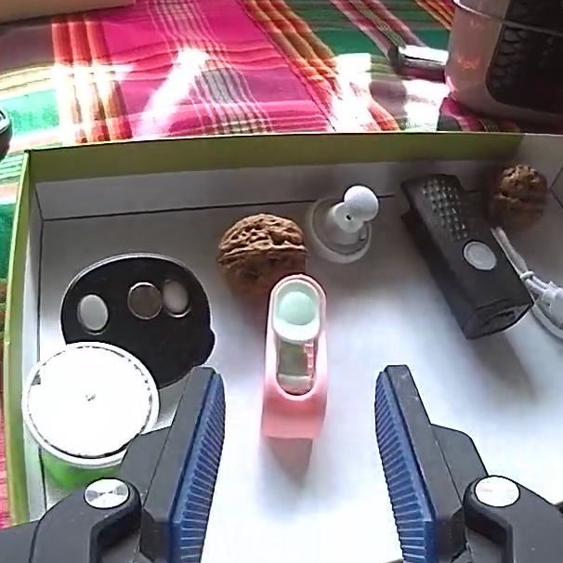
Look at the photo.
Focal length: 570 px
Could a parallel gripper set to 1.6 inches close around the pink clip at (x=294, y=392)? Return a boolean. true
